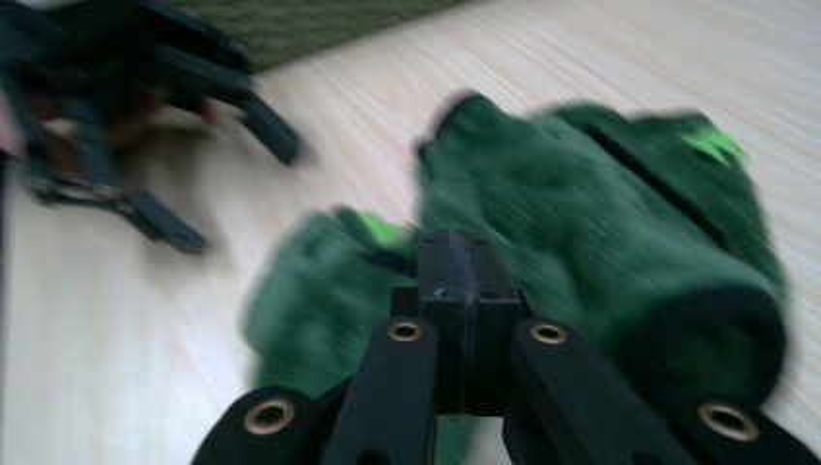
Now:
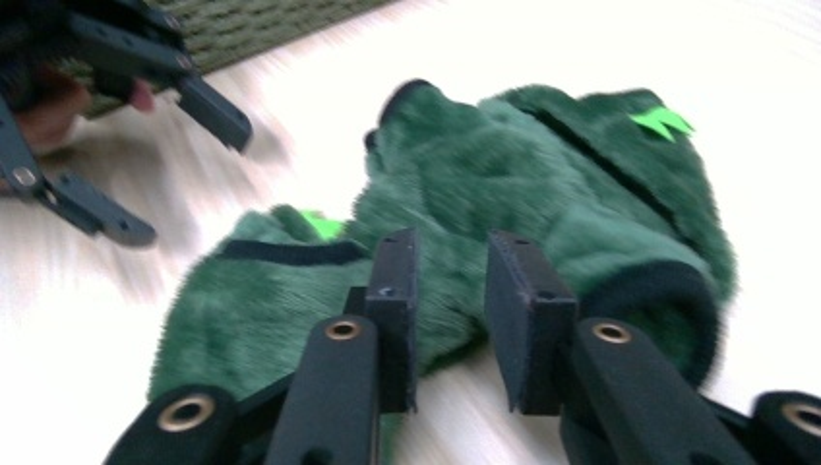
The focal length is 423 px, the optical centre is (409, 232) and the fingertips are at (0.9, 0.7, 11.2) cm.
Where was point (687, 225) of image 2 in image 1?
[737, 246]
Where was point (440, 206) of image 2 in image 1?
[498, 216]
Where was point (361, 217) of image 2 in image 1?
[426, 224]
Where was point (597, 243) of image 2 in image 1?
[662, 259]
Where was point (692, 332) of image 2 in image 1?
[755, 349]
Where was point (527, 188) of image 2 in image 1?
[585, 202]
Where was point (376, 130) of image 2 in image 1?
[430, 141]
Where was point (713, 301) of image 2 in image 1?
[781, 321]
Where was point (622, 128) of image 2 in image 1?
[674, 149]
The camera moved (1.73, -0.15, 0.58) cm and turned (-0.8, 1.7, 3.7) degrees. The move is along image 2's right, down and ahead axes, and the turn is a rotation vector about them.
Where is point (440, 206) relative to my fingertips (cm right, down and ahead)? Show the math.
Match in image 1: (498, 216)
Lens distortion: small
Without the rotation = (498, 216) rotated by (0.8, -1.7, -3.7) degrees = (484, 205)
Shift in x = 484 - 440 = 44 px
Pixels from centre = 484 - 409 = 75 px
Depth = (focal length * move right - pixels from centre * move ahead) / shift = (423 * 1.73 - 75 * 0.58) / 44 = (731.79 - 43.5) / 44 = 688.29 / 44 = 15.6 cm
Right of the camera = (x - centre x) * depth / focal length = (440 - 409) * 15.6 / 423 = 1.1 cm
Down from the camera = (y - centre y) * depth / focal length = (206 - 232) * 15.6 / 423 = -1.0 cm
Offset = (right, down, depth) - fingertips = (1.1, -1.0, 15.6) - (0.9, 0.7, 11.2) = (0.2, -1.7, 4.4) cm
Between the fingers? no
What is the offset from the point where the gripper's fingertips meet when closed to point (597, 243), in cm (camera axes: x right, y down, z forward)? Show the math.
Match in image 1: (662, 259)
Lens distortion: small
Without the rotation = (662, 259) rotated by (0.8, -1.7, -3.7) degrees = (646, 237)
Shift in x = 646 - 597 = 49 px
Pixels from centre = 646 - 409 = 237 px
Depth = (focal length * move right - pixels from centre * move ahead) / shift = (423 * 1.73 - 237 * 0.58) / 49 = (731.79 - 137.46) / 49 = 594.33 / 49 = 12.1 cm
Right of the camera = (x - centre x) * depth / focal length = (597 - 409) * 12.1 / 423 = 5.4 cm
Down from the camera = (y - centre y) * depth / focal length = (243 - 232) * 12.1 / 423 = 0.3 cm
Offset = (right, down, depth) - fingertips = (5.4, 0.3, 12.1) - (0.9, 0.7, 11.2) = (4.5, -0.4, 0.9) cm
Between the fingers? maybe
